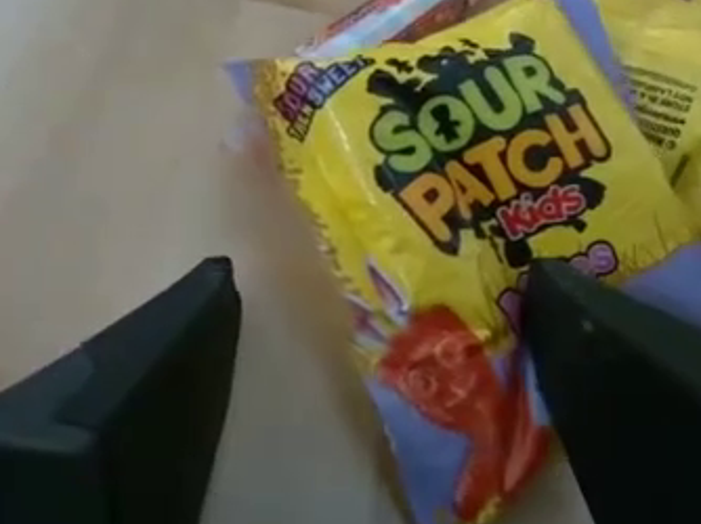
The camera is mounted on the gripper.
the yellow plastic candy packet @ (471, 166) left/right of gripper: right
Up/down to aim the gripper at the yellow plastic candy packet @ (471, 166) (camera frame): up
